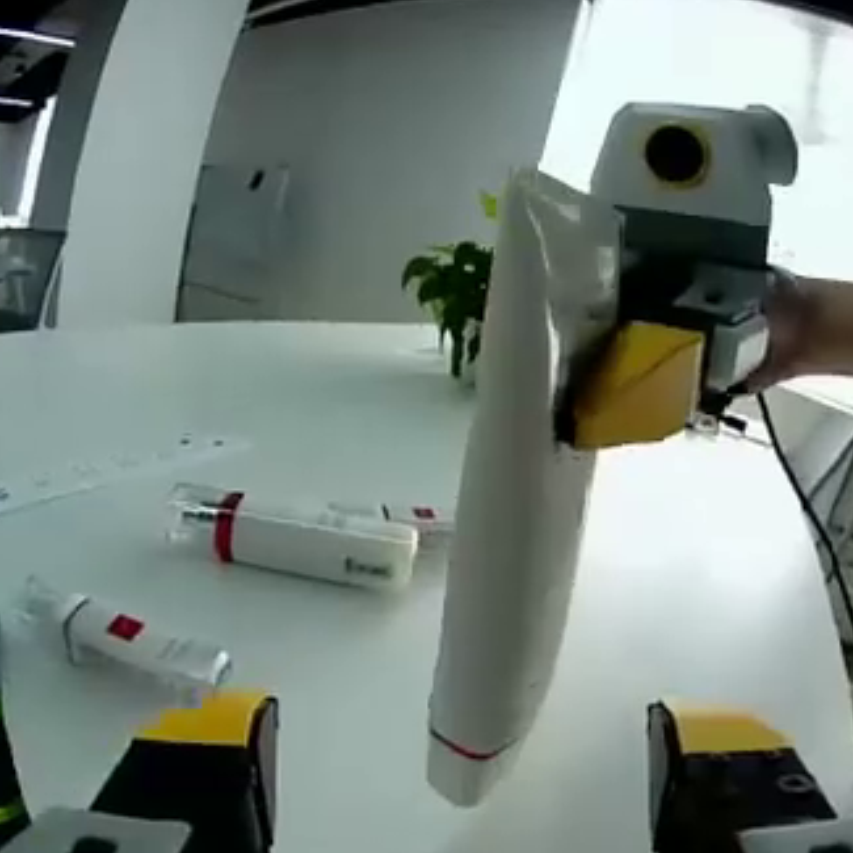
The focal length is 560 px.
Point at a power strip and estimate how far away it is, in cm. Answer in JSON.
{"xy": [1, 497], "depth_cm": 30.4}
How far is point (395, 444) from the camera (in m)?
0.616
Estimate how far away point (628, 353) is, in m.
0.123
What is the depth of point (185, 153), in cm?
230.4
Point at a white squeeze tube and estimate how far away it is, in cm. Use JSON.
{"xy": [316, 541], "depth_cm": 33.1}
